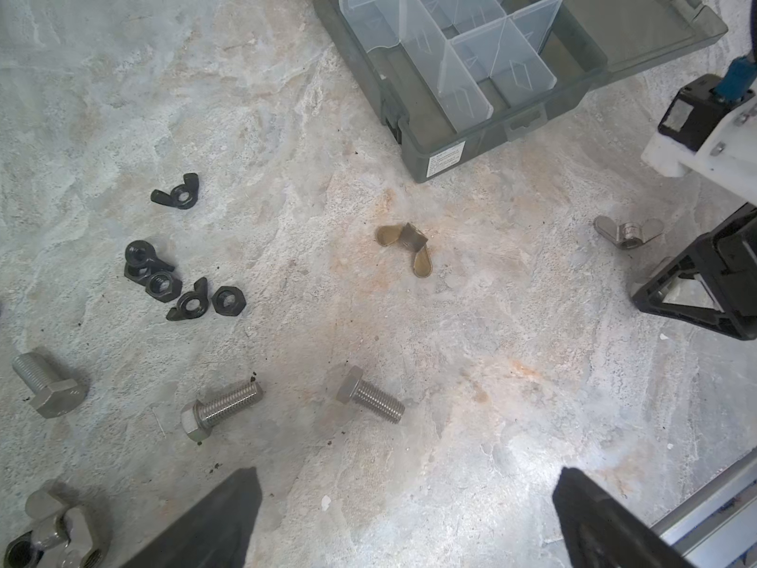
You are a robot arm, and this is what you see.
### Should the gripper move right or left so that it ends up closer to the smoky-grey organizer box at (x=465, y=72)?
right

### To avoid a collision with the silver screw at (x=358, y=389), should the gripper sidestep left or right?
right

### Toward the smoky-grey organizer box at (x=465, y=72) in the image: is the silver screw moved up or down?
up

